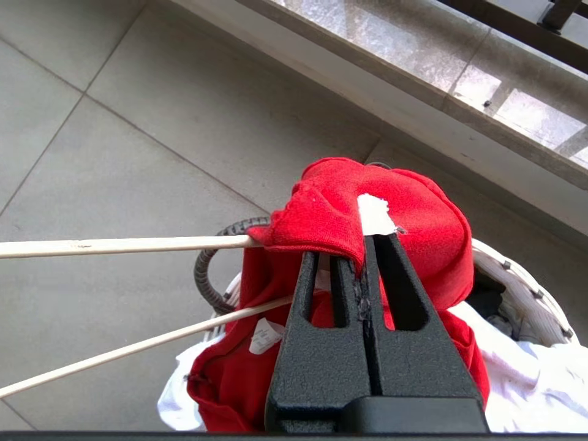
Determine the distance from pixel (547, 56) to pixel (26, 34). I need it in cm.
About 104.8 centimetres.

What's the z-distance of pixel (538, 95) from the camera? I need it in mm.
About 438 millimetres.

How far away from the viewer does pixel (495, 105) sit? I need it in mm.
About 446 millimetres.

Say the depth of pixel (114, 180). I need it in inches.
About 33.2 inches.

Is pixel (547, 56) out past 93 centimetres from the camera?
No.

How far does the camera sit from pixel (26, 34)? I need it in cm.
About 92.4 centimetres.

